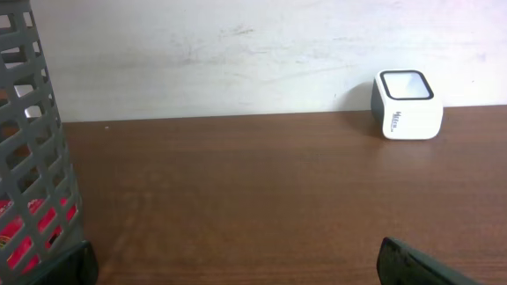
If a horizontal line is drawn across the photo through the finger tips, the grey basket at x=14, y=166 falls above it.
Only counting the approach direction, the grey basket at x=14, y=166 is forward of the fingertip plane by 0.124 meters.
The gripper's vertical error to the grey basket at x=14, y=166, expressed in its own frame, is 0.035 meters down.
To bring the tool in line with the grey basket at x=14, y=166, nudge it left.
